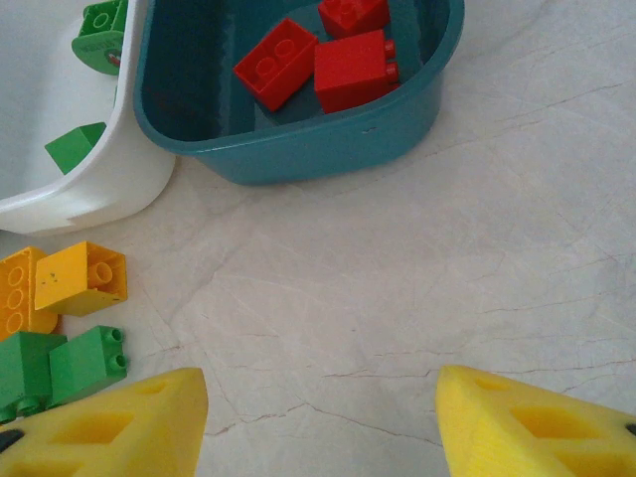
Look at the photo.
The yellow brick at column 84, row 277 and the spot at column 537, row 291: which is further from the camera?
The yellow brick at column 84, row 277
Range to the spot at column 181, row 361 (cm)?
About 22 centimeters
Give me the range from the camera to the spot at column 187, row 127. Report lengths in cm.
About 23 centimeters
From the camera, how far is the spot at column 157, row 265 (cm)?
About 25 centimeters
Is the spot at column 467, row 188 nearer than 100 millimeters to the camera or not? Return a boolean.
False
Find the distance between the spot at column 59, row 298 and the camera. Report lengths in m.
About 0.22 meters
